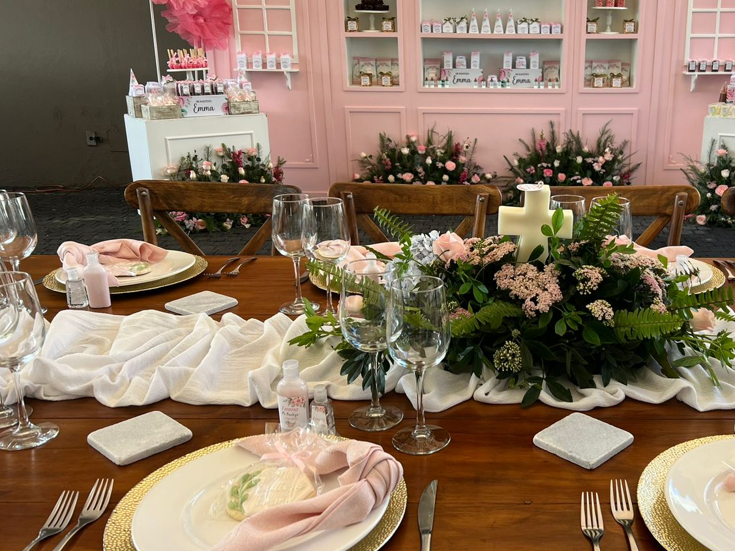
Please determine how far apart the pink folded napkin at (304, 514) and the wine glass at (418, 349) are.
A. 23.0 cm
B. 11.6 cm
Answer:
A. 23.0 cm
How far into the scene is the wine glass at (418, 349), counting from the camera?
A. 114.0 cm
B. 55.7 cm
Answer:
A. 114.0 cm
